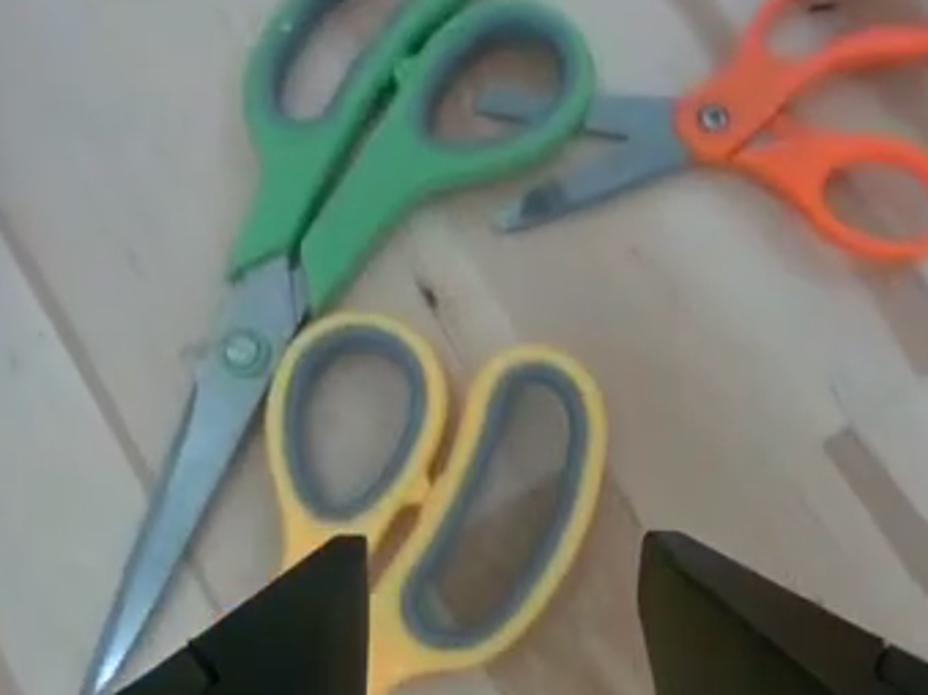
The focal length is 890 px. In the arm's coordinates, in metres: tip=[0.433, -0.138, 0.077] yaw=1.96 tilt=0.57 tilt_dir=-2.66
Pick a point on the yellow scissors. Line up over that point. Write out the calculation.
Yellow scissors: at (433, 507)
Spot straight below the gripper: (509, 591)
Offset right in the picture ≈ -0.016 m
Offset up in the picture ≈ 0.019 m
Picture right, in the arm's axes = (cos(yaw), sin(yaw)) = (cos(1.96), sin(1.96)) = (-0.379, 0.925)
Picture up, in the arm's axes = (-sin(yaw), cos(yaw)) = (-0.925, -0.379)
Move = offset right × picture right + offset up × picture up = -0.016 × (-0.379, 0.925) + 0.019 × (-0.925, -0.379) = (-0.012, -0.022) m
Goal = tip + move = (0.433, -0.138) + (-0.012, -0.022) = (0.421, -0.160) m
Distance to move = √((-0.012)² + (-0.022)²) = 0.025 m
Lined up before the move (within 0.02 m)? 0.025 ≥ 0.02, so no
